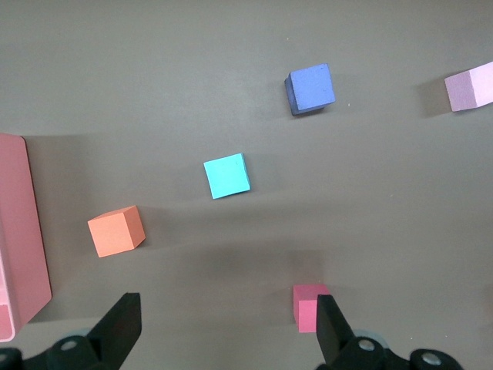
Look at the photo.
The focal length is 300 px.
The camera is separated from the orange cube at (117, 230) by 0.472 m.
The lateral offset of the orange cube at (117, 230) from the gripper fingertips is 0.199 m left.
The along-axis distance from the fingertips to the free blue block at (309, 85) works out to 0.306 m.
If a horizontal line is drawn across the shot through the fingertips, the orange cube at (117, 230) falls above it.
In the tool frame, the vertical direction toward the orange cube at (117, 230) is down.
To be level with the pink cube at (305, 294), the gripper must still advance 0.344 m.
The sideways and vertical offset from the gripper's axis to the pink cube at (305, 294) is 0.108 m right and 0.154 m down.
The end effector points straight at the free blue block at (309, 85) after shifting 0.101 m right and 0.193 m up.
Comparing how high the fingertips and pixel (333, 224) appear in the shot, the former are lower.
